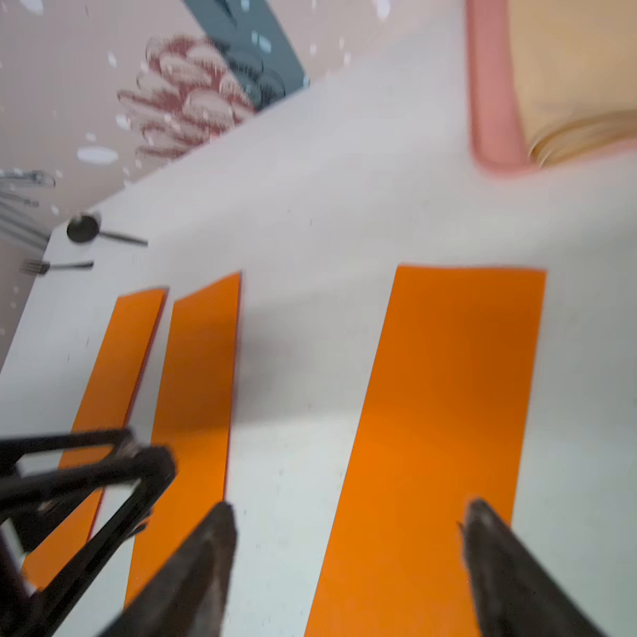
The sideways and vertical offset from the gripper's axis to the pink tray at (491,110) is 115 mm to the right and 96 mm up.
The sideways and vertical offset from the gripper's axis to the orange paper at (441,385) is 62 mm to the right and 59 mm down.
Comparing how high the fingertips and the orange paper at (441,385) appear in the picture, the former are lower.
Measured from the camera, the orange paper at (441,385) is 240 mm away.
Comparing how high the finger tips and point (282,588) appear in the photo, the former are higher.
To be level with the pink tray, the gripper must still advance 267 mm.
